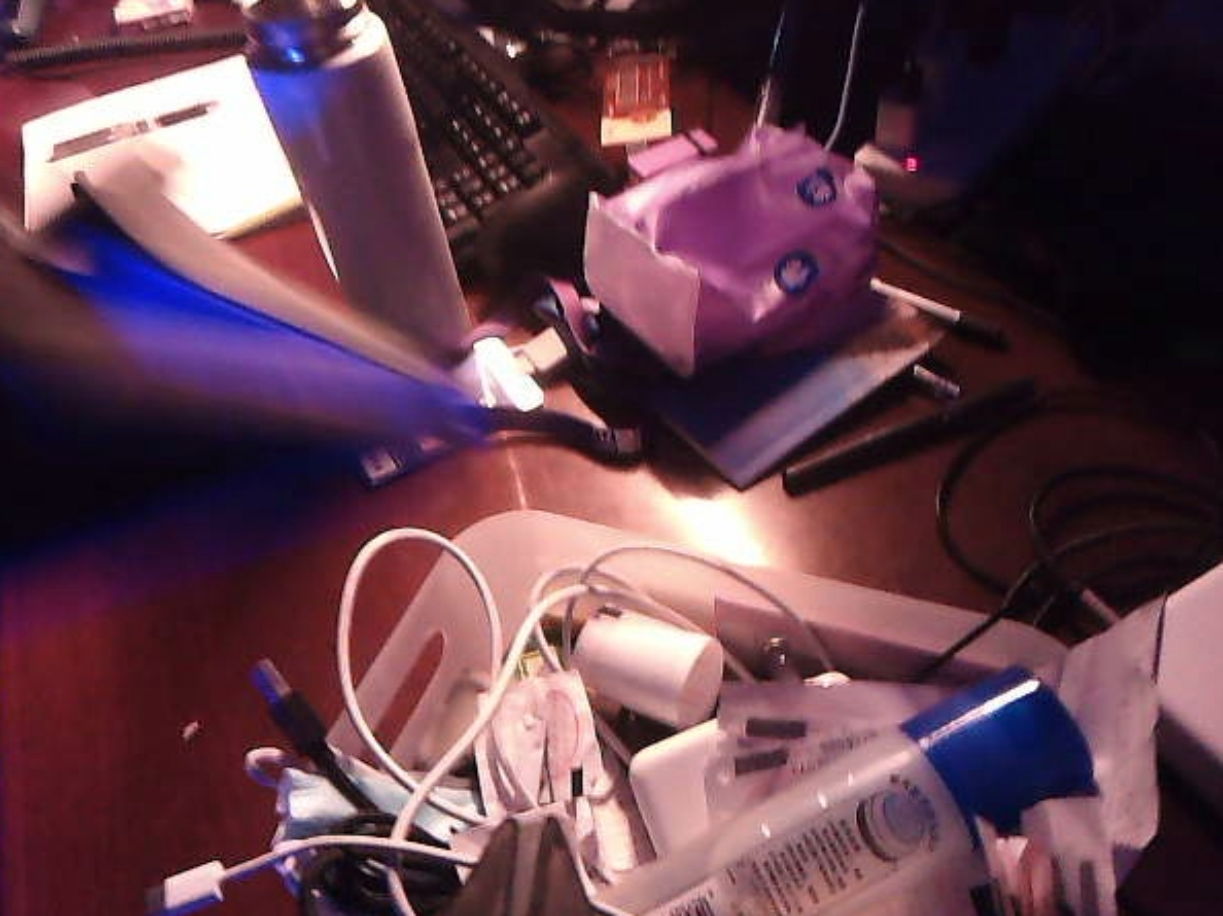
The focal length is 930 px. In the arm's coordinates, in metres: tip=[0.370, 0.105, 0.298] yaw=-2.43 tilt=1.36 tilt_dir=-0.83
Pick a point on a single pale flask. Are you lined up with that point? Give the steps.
Single pale flask: at (369, 167)
Going straight down, the gripper lands: below the image
Error right in the image ≈ -0.130 m
Error up in the image ≈ 0.380 m
Image right, in the arm's axes = (cos(yaw), sin(yaw)) = (cos(-2.43), sin(-2.43)) = (-0.757, -0.653)
Image up, in the arm's axes = (-sin(yaw), cos(yaw)) = (0.653, -0.757)
Move = error right × image right + error up × image up = -0.130 × (-0.757, -0.653) + 0.380 × (0.653, -0.757) = (0.347, -0.203) m
Goal = tip + move = (0.370, 0.105) + (0.347, -0.203) = (0.717, -0.098) m
Distance to move = √(0.347² + (-0.203)²) = 0.402 m
Lined up (within 0.02 m)? 0.402 ≥ 0.02, so no
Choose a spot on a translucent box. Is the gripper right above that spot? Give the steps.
Translucent box: at (439, 597)
Going straight down, the gripper lands: below the image
Error right in the image ≈ -0.077 m
Error up in the image ≈ 0.167 m
Image right, in the arm's axes = (cos(yaw), sin(yaw)) = (cos(-2.43), sin(-2.43)) = (-0.757, -0.653)
Image up, in the arm's axes = (-sin(yaw), cos(yaw)) = (0.653, -0.757)
Move = error right × image right + error up × image up = -0.077 × (-0.757, -0.653) + 0.167 × (0.653, -0.757) = (0.167, -0.076) m
Goal = tip + move = (0.370, 0.105) + (0.167, -0.076) = (0.537, 0.029) m
Distance to move = √(0.167² + (-0.076)²) = 0.183 m
Lined up (within 0.02 m)? 0.183 ≥ 0.02, so no
